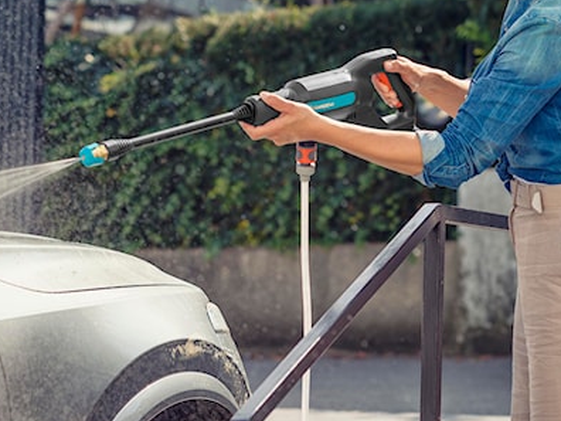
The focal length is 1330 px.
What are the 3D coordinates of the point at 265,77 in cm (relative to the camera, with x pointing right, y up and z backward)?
(-11, 101, -1006)

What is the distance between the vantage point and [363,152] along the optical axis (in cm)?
289

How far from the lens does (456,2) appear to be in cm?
948

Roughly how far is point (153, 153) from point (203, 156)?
427mm

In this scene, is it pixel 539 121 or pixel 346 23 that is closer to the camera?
pixel 539 121

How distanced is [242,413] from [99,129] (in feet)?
27.1

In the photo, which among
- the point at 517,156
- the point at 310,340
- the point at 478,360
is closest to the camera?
the point at 310,340

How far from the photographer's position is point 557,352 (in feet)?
9.83

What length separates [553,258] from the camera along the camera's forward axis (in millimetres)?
2979

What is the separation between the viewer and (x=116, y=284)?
9.81ft

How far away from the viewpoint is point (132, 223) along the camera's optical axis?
10.3 meters

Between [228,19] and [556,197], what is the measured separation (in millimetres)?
7413

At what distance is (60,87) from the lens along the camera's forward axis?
34.2ft

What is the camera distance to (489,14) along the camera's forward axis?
29.7 ft

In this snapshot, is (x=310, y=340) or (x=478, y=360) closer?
(x=310, y=340)

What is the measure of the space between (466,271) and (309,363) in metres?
6.97

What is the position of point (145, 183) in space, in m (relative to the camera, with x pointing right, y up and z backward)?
(-1.04, 0.21, -10.22)

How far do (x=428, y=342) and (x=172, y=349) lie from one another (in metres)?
0.63

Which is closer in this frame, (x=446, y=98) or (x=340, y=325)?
(x=340, y=325)

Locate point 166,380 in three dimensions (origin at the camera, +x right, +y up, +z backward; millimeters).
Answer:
(-249, -370, -2935)

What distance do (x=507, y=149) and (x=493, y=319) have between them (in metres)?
6.44

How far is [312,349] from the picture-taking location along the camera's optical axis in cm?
254

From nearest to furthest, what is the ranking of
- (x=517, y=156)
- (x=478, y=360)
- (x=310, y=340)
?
(x=310, y=340)
(x=517, y=156)
(x=478, y=360)
